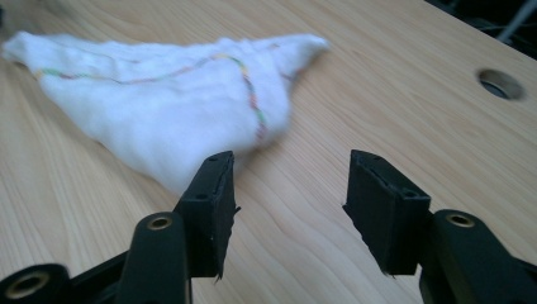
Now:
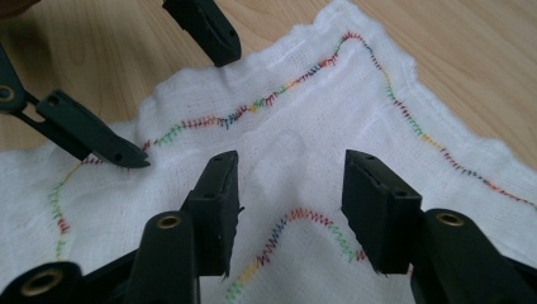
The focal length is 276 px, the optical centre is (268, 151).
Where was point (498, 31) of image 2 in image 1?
[307, 22]
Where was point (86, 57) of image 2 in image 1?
out of view
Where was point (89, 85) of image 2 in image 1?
out of view
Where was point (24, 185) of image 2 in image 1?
out of view
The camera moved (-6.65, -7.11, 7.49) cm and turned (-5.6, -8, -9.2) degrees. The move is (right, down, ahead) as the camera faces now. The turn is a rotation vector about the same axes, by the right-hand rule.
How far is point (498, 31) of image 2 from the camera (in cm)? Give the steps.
In image 1: (307, 22)
Lens distortion: small
Corrected for the turn = (307, 22) rotated by (5.6, 8, 9.2) degrees = (375, -6)
Disparity in x = 375 - 498 = -123 px
Pixels from centre = 375 - 268 = 107 px
Depth = (focal length * move right - pixels from centre * move ahead) / disparity = (276 * (-6.65) - 107 * 7.49) / (-123) = (-1835.4 - 801.43) / (-123) = -2636.83 / (-123) = 21.4 cm
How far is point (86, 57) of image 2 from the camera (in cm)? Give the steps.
In image 1: out of view, so can't triangulate
Estimated depth ~ 17.0 cm
